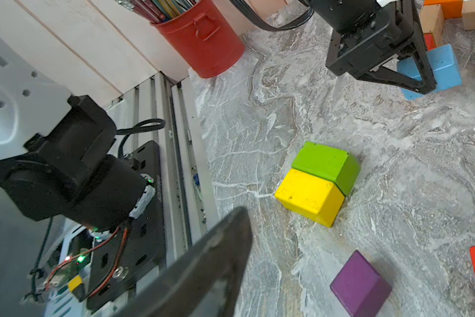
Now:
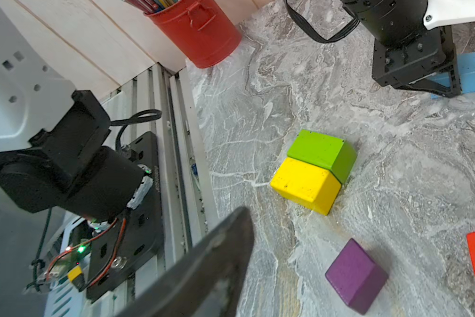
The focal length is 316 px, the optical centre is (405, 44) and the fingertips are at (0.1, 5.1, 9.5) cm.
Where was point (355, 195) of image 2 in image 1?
[359, 207]
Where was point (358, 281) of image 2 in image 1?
[362, 292]
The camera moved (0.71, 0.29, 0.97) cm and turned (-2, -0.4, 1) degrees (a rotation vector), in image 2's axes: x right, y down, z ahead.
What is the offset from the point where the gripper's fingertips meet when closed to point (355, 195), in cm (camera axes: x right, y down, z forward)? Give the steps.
Same point in image 1: (359, 207)
Lens distortion: small, but non-square pixels can throw off triangulation
Estimated depth ≈ 29.5 cm
Right of the camera ≈ -4.6 cm
Down from the camera ≈ 13.1 cm
From the fingertips = (right, down, depth) − fingertips = (-4.6, 13.1, 29.5) − (0.1, 5.1, 9.5) = (-4.7, 8.0, 20.0) cm
Between the fingers? no
